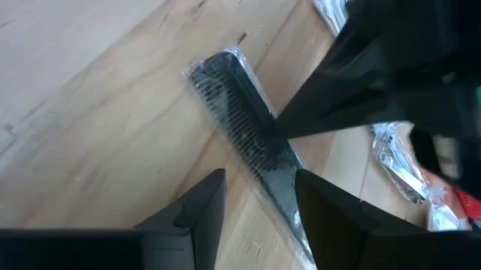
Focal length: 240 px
the comb near 240,131 offset from gripper (L/R): 1.1 cm left.
TCP to the comb near 240,131 along tool axis: 2.1 cm.
the comb near 240,131 up/down offset (gripper frame): 1.6 cm up.
